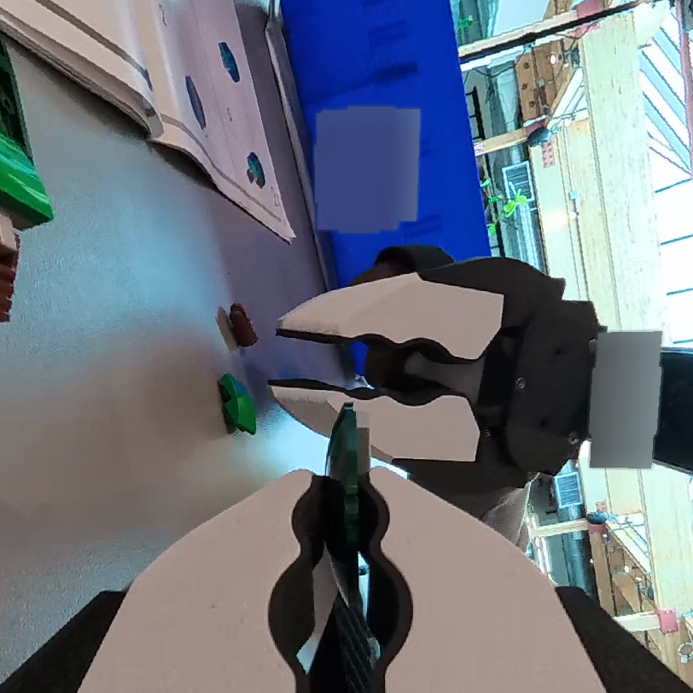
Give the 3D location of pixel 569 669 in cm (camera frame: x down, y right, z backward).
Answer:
(3.8, 2.7, -7.5)

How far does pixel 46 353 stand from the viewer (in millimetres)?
131

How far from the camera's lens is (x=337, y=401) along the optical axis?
0.247 m

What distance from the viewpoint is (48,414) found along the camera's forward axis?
12.4 centimetres

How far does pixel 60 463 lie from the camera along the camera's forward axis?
0.401 feet

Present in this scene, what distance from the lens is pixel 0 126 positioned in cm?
12.6

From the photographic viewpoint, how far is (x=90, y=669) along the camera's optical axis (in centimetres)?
7.6

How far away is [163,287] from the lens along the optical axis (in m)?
0.201

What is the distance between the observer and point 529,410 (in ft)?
0.953

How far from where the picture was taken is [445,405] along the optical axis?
0.274 m
